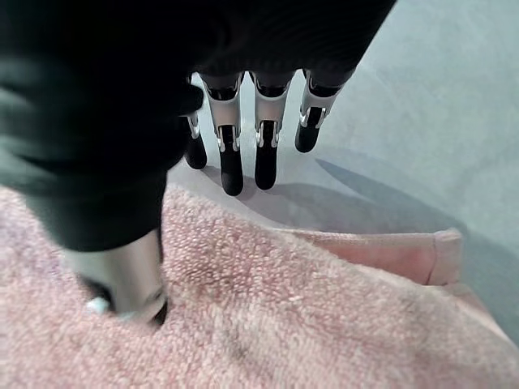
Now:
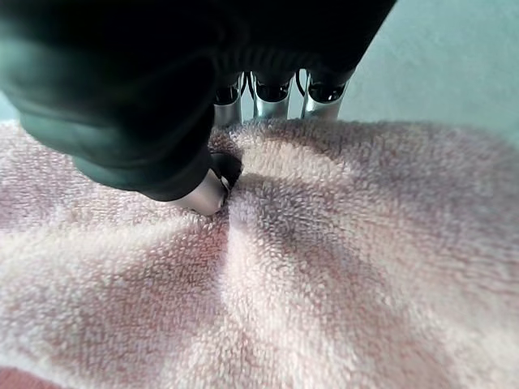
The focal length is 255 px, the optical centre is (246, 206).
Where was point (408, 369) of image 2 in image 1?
out of view
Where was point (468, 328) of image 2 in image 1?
out of view
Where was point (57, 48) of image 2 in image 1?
on the gripper
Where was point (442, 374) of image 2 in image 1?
out of view
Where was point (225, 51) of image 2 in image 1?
on the gripper
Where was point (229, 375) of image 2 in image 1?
out of view
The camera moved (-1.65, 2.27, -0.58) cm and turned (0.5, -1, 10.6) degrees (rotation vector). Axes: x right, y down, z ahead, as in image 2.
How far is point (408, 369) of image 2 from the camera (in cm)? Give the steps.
In image 1: out of view, so can't triangulate
Depth by eye ≈ 9.9 cm
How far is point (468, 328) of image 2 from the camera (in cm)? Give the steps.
In image 1: out of view, so can't triangulate
Depth by eye ≈ 10.1 cm
